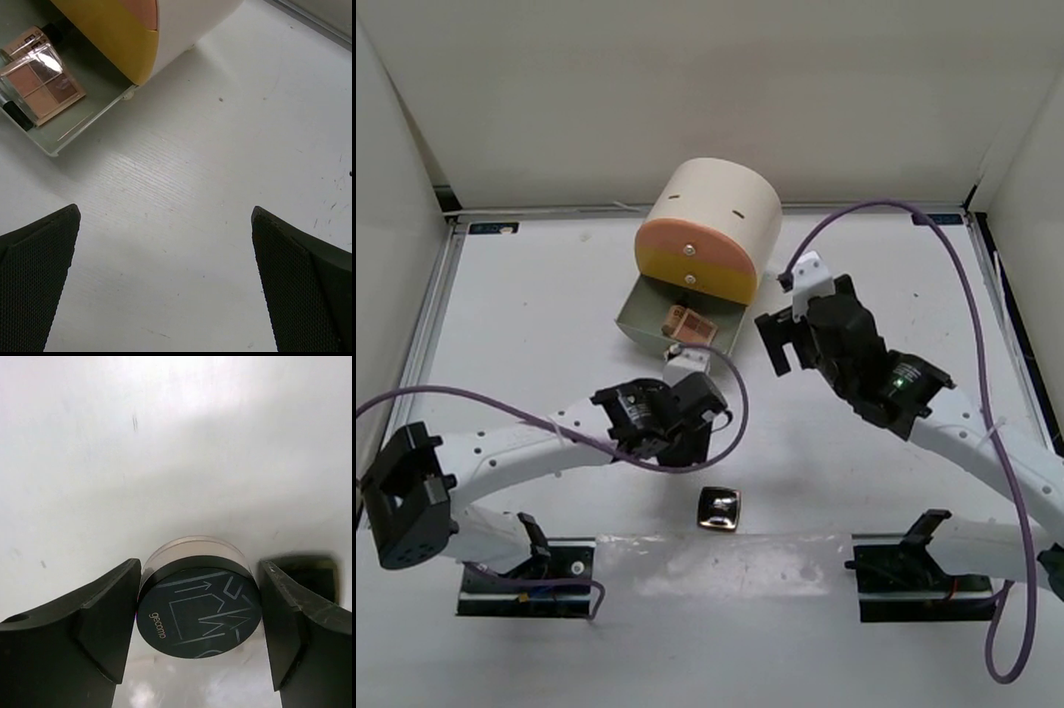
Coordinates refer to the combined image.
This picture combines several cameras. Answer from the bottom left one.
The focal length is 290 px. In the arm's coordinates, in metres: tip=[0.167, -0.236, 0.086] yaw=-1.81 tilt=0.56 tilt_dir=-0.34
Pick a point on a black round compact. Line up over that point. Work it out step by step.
Black round compact: at (199, 609)
Going straight down, the gripper lands at: (199, 567)
Offset right in the image: about 0.000 m
Offset up in the image: about -0.010 m
Image right, in the arm's axes = (cos(yaw), sin(yaw)) = (cos(-1.81), sin(-1.81)) = (-0.237, -0.972)
Image up, in the arm's axes = (-sin(yaw), cos(yaw)) = (0.972, -0.237)
Move = offset right * image right + offset up * image up = 0.000 * (-0.237, -0.972) + (-0.010) * (0.972, -0.237) = (-0.010, 0.002) m
New position = tip + move = (0.167, -0.236) + (-0.010, 0.002) = (0.157, -0.234) m
Distance to move = sqrt((-0.010)^2 + 0.002^2) = 0.010 m
Lined up to begin with (within 0.02 m)? 0.010 < 0.02, so yes
